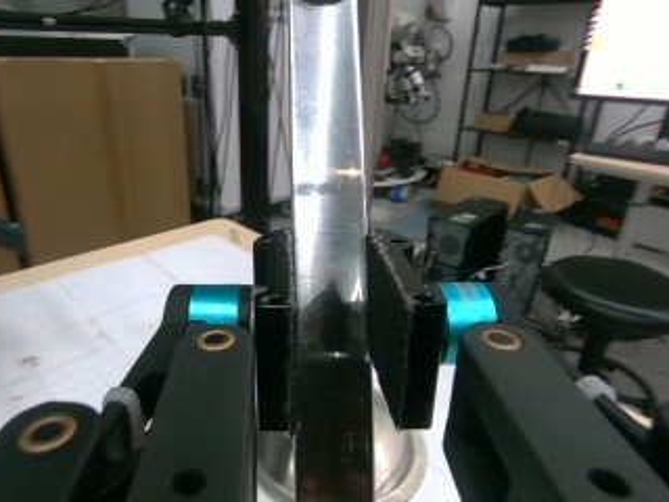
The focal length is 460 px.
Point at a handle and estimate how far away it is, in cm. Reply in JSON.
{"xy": [327, 210], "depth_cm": 9.8}
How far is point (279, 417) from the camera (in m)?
0.08
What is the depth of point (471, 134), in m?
3.13
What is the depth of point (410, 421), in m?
0.08
